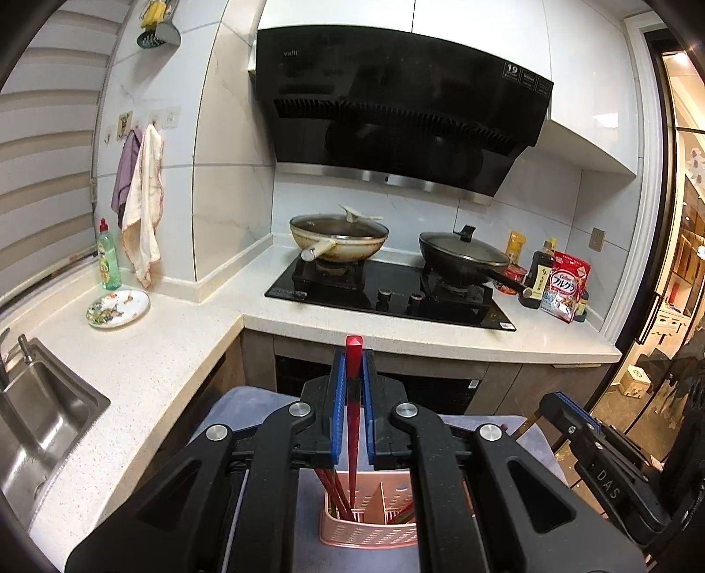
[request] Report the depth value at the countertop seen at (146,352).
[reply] It's 430 millimetres away.
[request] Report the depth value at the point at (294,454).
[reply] It's 67 millimetres away.
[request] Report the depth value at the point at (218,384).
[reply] It's 519 millimetres away.
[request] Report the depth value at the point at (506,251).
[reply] It's 1091 millimetres away.
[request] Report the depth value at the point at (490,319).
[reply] It's 759 millimetres away.
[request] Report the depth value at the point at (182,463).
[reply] It's 51 millimetres away.
